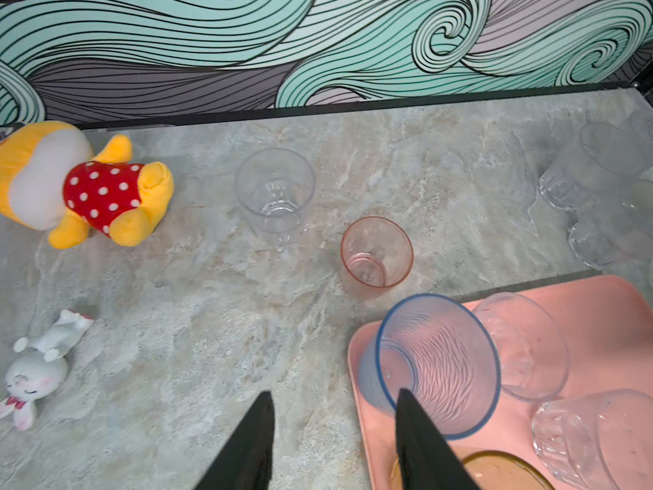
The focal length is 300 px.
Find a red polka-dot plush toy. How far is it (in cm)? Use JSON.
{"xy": [52, 186], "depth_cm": 31.8}
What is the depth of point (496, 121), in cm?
51.6
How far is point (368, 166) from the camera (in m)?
0.449
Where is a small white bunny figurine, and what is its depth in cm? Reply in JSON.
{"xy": [34, 375], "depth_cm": 26.7}
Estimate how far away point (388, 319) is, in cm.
20.3
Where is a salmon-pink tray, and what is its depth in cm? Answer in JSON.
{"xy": [623, 351], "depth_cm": 35.2}
